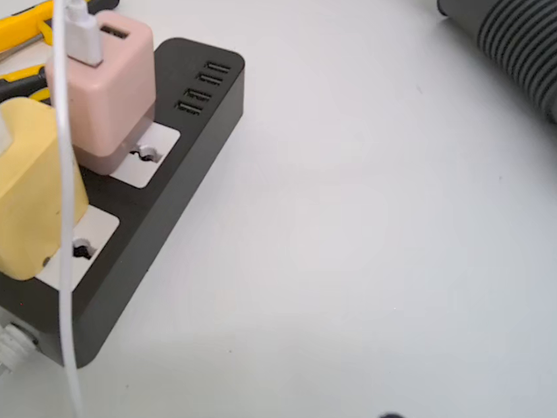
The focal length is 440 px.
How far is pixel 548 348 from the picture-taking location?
18.6 cm

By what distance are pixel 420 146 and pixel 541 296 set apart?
7.7 cm

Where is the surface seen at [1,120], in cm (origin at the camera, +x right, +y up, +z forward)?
(-7.9, 2.4, 11.1)

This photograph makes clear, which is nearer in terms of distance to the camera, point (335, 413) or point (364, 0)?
point (335, 413)

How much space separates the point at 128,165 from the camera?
0.563ft

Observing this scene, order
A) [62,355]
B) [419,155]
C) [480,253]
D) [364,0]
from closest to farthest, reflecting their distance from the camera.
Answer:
1. [62,355]
2. [480,253]
3. [419,155]
4. [364,0]

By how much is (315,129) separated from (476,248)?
0.086 metres

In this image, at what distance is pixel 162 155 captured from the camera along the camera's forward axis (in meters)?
0.178

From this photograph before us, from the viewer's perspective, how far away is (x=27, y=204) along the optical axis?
0.120 meters

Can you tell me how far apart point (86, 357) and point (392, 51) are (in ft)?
0.763

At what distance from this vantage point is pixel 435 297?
0.628 feet

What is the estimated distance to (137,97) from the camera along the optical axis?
16.0 cm

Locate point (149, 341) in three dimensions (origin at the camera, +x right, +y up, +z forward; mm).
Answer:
(-50, -47, 164)

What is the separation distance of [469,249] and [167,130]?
0.431 ft

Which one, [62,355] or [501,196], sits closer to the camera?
[62,355]

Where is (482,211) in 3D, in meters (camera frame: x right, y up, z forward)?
(0.082, -0.001, 0.219)

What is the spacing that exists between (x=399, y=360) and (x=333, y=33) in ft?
0.631

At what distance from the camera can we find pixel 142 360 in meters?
0.159

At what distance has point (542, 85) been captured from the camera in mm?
239

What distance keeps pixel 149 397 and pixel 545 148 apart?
0.209 meters

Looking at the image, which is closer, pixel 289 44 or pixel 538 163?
pixel 538 163

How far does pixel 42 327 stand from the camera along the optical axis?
0.131 meters

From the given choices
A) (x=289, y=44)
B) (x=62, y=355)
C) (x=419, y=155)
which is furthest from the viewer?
(x=289, y=44)
